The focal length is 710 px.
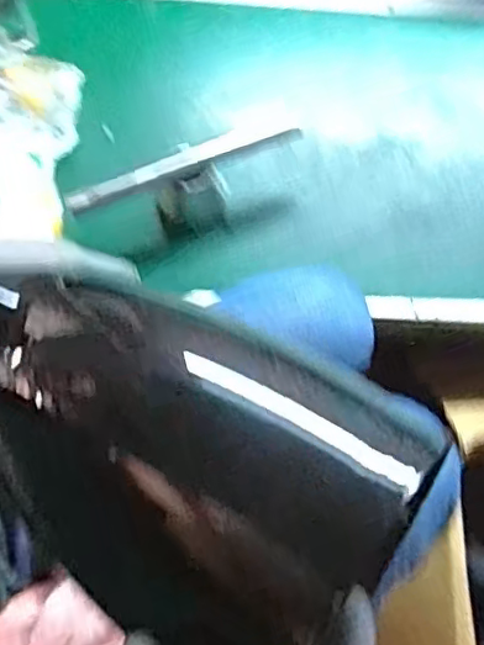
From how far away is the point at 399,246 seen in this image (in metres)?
0.655

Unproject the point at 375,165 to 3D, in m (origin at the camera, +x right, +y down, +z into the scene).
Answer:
(0.124, -0.145, 0.639)

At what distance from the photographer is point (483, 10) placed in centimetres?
70.9

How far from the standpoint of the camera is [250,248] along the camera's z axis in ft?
2.134

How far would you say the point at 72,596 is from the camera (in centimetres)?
49.9

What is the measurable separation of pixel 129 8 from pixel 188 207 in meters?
0.244

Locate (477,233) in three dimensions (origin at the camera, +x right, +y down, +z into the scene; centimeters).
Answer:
(22.7, -8.6, 66.6)

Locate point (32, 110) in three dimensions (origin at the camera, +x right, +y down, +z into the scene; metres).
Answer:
(-0.172, -0.177, 0.587)

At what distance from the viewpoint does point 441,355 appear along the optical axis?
2.333ft

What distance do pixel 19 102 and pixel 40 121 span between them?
21 millimetres

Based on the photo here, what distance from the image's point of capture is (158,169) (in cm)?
57.7

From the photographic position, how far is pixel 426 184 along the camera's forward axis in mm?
646

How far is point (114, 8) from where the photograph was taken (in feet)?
2.328

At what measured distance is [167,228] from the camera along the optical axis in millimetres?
644

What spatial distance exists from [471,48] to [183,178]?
1.141ft
